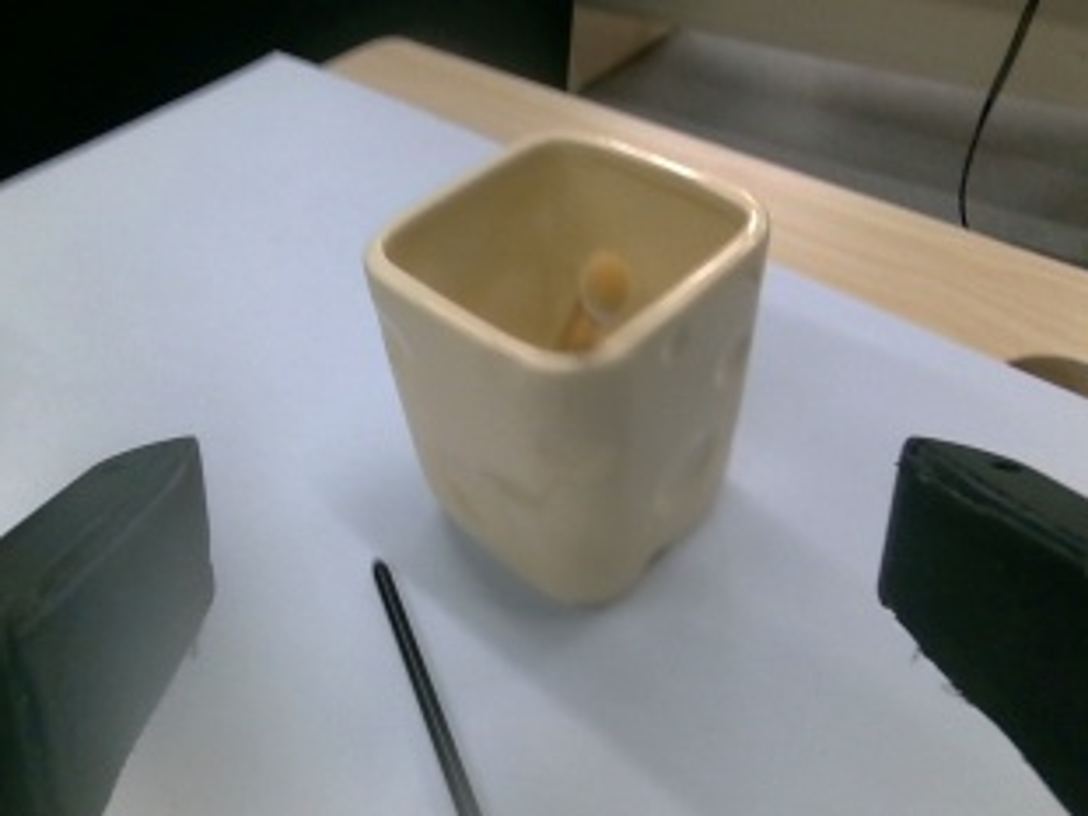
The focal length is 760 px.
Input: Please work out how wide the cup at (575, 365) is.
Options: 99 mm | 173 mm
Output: 99 mm
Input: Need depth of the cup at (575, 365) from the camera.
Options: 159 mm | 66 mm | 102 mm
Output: 159 mm
